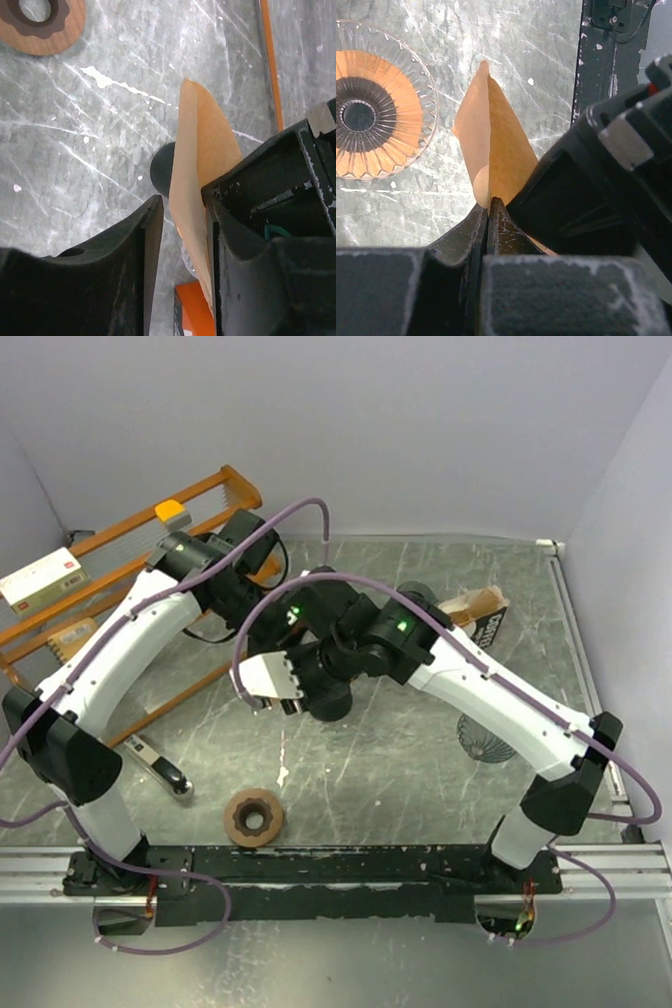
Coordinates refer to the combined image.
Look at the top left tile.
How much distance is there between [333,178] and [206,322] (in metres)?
0.433

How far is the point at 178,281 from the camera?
20.29 inches

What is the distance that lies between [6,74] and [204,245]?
1.009ft

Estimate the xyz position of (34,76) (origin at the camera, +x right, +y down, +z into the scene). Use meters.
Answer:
(-0.155, -0.108, 0.336)

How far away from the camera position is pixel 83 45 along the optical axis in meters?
0.338

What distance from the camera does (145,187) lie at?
428 mm

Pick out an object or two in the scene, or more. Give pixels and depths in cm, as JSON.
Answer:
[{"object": "filter", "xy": [200, 140], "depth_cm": 14.7}]

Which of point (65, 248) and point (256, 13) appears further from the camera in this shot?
point (65, 248)

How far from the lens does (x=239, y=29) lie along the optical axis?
0.385 meters

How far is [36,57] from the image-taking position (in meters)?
0.329

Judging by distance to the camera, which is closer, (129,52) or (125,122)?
(129,52)

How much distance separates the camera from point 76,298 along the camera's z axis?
4.9 centimetres

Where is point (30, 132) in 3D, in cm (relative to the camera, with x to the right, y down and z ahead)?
(-16.9, -4.4, 35.5)

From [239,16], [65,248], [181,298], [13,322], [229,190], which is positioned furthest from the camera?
[181,298]

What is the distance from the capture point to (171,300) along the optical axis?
20.72 inches

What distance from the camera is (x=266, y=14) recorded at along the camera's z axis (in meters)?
0.366

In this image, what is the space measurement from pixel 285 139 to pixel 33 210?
37.1cm

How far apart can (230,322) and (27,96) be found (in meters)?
0.351
